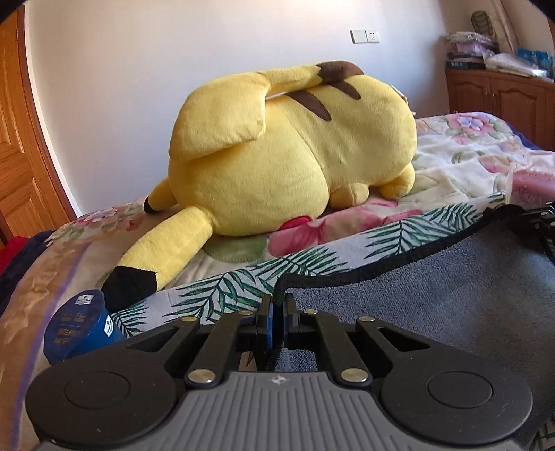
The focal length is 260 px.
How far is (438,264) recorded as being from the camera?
184 millimetres

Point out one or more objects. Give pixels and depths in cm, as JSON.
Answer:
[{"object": "towel", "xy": [434, 295], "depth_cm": 16.0}]

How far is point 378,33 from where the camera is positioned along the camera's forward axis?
3.172 ft

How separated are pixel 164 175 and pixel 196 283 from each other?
1.183 m

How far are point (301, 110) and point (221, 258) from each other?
211mm

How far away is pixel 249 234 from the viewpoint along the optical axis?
30.9cm

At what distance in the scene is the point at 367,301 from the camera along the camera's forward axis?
172 millimetres

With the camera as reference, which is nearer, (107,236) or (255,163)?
(255,163)

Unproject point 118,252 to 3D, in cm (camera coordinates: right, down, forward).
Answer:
(-26.4, 1.9, 36.1)

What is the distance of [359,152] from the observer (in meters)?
0.311

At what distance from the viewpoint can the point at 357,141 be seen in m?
0.306

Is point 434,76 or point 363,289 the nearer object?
point 363,289

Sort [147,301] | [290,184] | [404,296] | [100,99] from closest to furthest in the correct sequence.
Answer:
[404,296], [147,301], [290,184], [100,99]

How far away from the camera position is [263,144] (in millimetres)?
276

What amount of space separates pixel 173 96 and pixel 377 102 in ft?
3.612

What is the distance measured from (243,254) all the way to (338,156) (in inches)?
6.64

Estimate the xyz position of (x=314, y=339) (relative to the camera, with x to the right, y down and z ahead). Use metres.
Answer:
(0.014, 0.039, 0.097)

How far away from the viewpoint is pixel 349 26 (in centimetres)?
94.6
